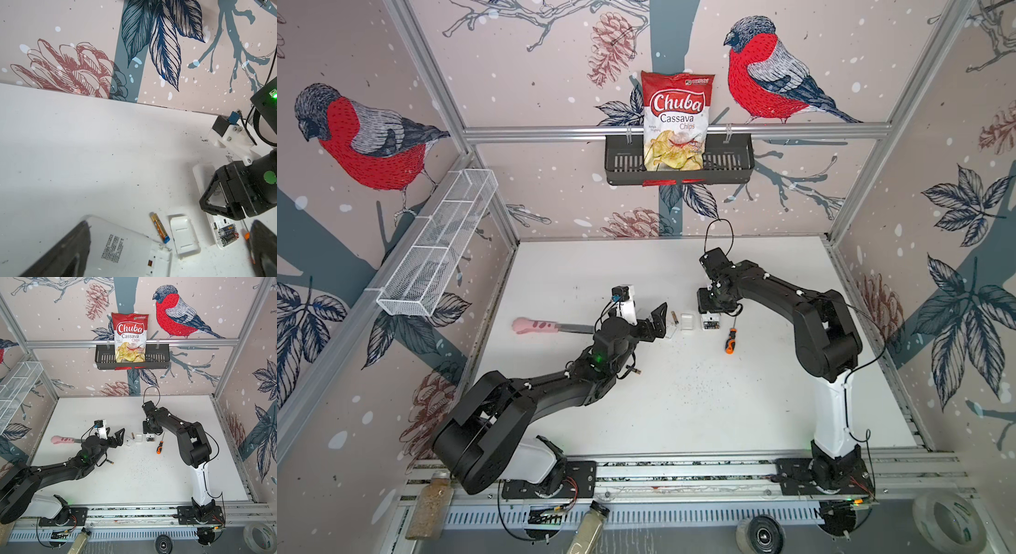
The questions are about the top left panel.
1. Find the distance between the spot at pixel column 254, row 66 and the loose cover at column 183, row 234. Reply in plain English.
I get 612 mm.
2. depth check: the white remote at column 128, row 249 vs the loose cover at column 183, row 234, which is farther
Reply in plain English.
It's the loose cover.
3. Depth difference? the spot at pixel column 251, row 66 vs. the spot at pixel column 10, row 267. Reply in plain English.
It's 339 mm farther away.
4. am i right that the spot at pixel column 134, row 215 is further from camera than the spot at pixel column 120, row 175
no
